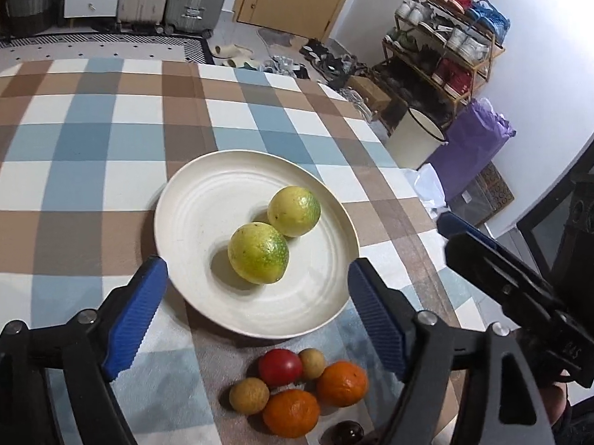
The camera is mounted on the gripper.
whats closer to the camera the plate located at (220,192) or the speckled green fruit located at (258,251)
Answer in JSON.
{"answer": "speckled green fruit"}
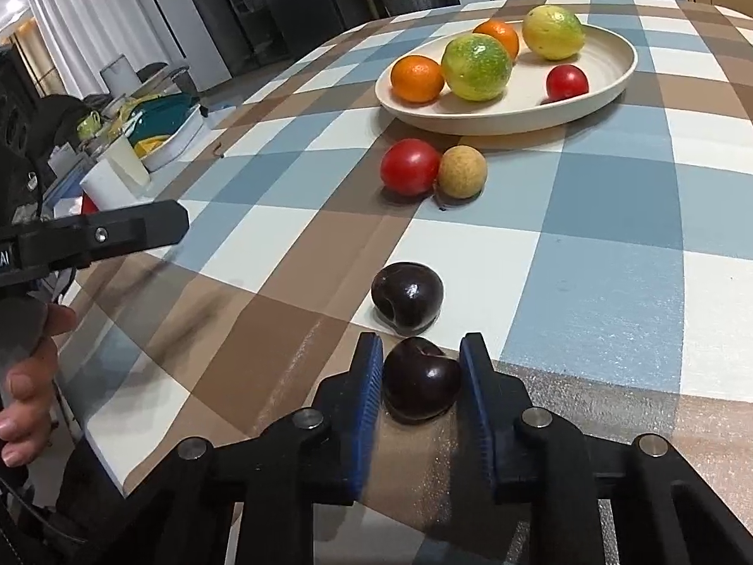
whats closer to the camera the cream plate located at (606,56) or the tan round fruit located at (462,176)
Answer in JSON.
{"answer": "tan round fruit"}
